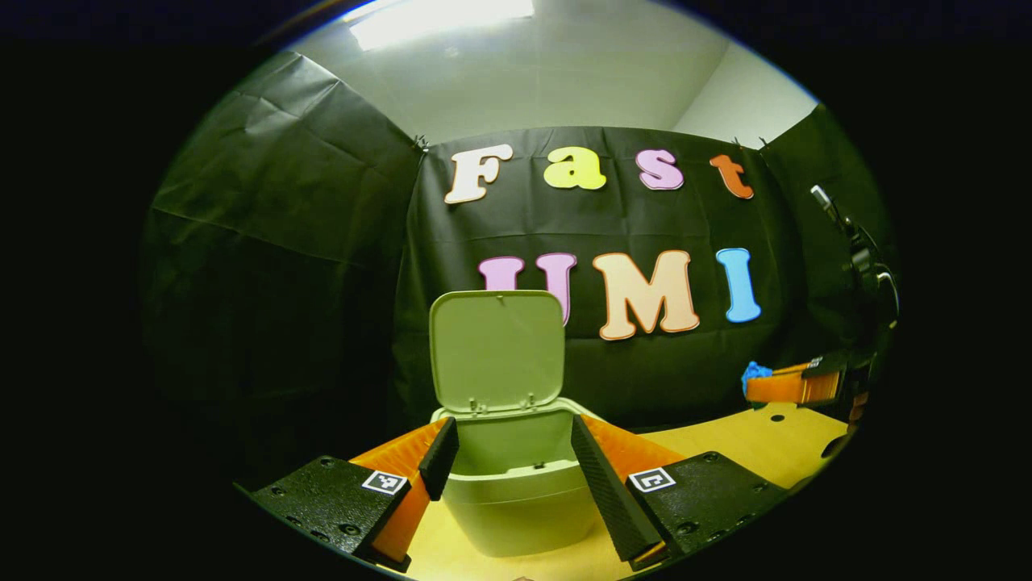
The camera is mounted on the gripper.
[request] Could a parallel gripper set to 300 millimetres close around the lid at (496, 328)? Write 1 for yes and 0 for no.
[reply] 1
[request] Report the depth value at the lid at (496, 328). Use millimetres.
[reply] Around 343 millimetres.
